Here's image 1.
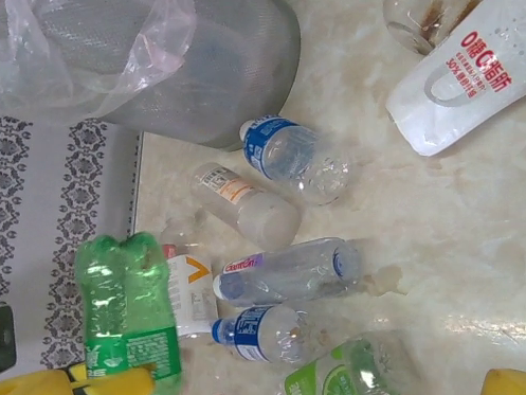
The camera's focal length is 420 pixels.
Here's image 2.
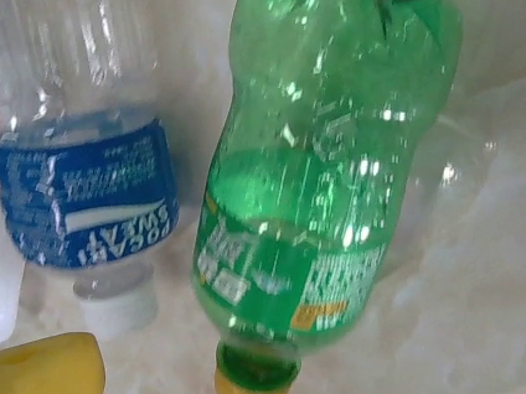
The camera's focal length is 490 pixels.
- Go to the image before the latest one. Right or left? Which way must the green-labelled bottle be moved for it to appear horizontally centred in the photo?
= right
